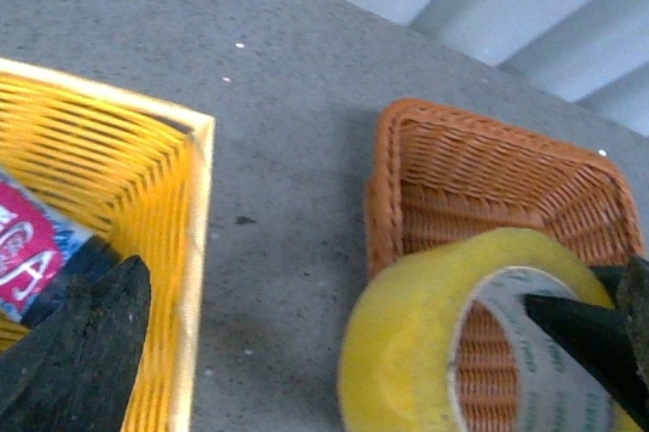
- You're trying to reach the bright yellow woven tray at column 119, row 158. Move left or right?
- Left
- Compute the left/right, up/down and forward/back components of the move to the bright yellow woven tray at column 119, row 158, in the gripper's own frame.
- Left 116 millimetres; down 69 millimetres; forward 174 millimetres
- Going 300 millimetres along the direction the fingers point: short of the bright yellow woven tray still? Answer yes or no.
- No
